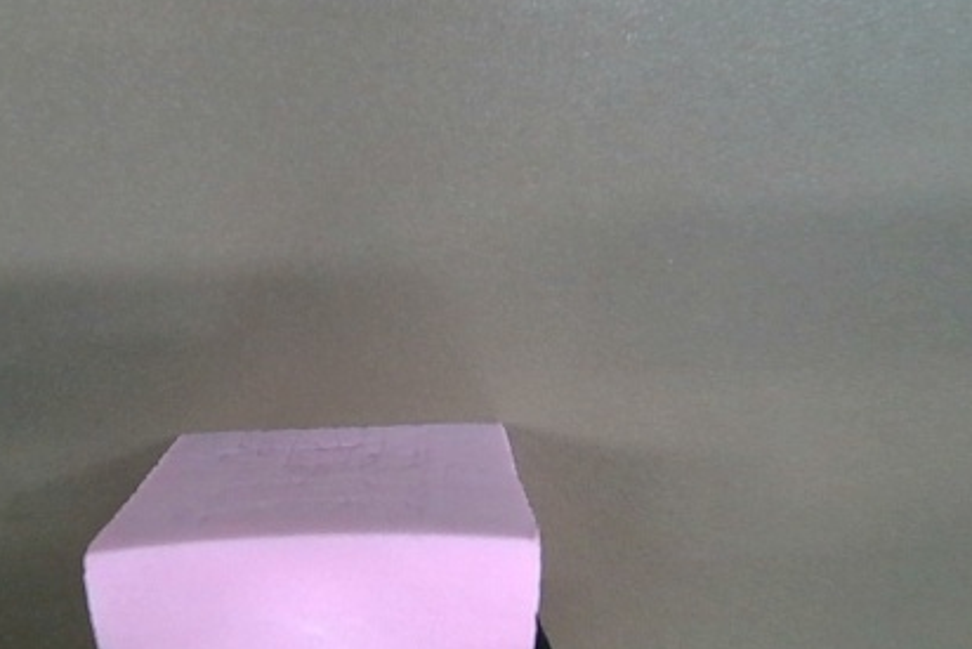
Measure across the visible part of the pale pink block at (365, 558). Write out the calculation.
Real size ≈ 6.0 cm
Opposite edges: (86, 558), (539, 558)
Apparent size = 539 - 86 = 453 px
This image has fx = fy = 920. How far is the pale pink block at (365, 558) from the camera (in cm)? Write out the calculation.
Distance from the camera = focal length * real size / apparent size = 920 * 6.0 / 453 = 12.2 cm
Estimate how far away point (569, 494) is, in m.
0.179
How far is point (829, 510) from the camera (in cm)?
17.8
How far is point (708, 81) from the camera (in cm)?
16.4
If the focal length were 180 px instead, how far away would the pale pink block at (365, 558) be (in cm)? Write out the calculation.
Distance from the camera = focal length * real size / apparent size = 180 * 6.0 / 453 = 2.4 cm
